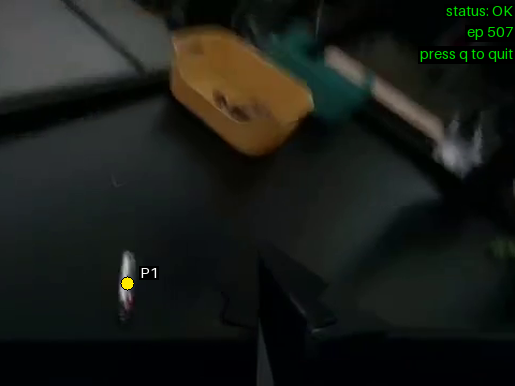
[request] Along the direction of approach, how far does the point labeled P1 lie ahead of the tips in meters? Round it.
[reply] 0.10 m
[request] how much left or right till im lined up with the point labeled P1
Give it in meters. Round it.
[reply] left: 0.08 m
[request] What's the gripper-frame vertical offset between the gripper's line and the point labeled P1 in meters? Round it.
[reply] down: 0.08 m
